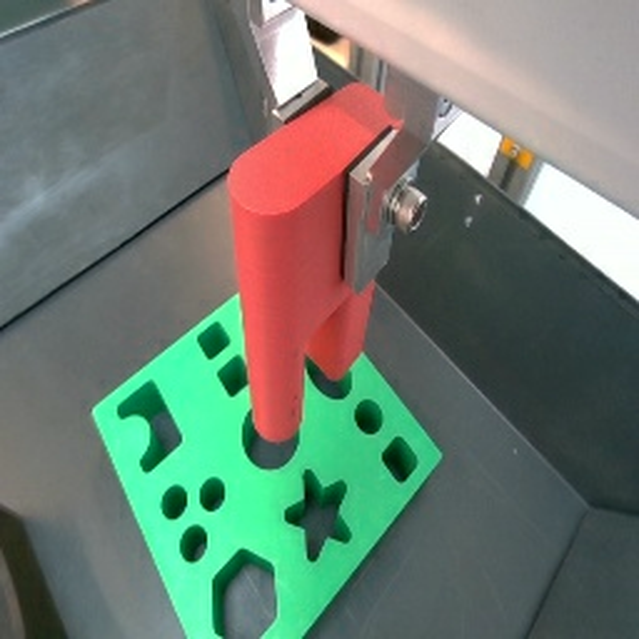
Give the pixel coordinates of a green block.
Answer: column 378, row 465
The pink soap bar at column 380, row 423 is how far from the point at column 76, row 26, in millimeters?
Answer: Not found
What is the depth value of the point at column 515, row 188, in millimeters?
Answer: 405 millimeters
